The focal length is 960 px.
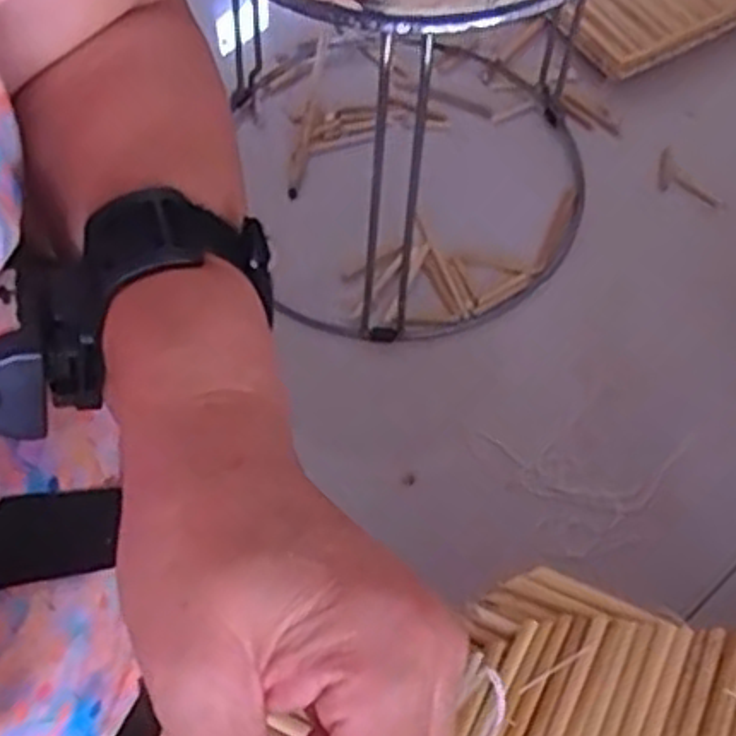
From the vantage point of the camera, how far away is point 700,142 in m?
0.97

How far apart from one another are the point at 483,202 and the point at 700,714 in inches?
23.08

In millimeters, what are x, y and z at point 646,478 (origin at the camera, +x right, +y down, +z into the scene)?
(214, 86, 758)

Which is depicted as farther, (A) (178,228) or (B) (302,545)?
(A) (178,228)

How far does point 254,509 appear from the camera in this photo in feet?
0.70

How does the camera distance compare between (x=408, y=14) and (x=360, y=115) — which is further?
(x=360, y=115)

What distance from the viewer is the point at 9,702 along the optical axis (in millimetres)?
312

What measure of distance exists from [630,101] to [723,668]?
2.257 ft

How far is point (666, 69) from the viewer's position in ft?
3.42

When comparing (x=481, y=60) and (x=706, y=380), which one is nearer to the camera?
(x=706, y=380)

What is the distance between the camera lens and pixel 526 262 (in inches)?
34.28

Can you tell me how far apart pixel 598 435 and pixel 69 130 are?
0.56 m

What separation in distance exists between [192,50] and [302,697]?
255mm

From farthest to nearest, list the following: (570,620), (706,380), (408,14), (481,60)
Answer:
(481,60) > (706,380) > (408,14) > (570,620)

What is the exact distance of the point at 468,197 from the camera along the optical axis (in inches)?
36.36

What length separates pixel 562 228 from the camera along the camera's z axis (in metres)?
0.91

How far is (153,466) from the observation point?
22.9cm

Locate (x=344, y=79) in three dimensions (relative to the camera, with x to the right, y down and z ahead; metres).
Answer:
(-0.026, -0.309, 1.048)

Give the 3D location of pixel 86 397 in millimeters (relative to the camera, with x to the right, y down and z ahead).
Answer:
(-91, 10, 303)

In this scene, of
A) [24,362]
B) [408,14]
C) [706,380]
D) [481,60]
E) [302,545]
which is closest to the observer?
[302,545]

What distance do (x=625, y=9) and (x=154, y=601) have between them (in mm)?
978

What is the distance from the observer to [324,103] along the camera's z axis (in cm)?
95.7

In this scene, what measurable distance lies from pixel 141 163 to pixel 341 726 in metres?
0.19
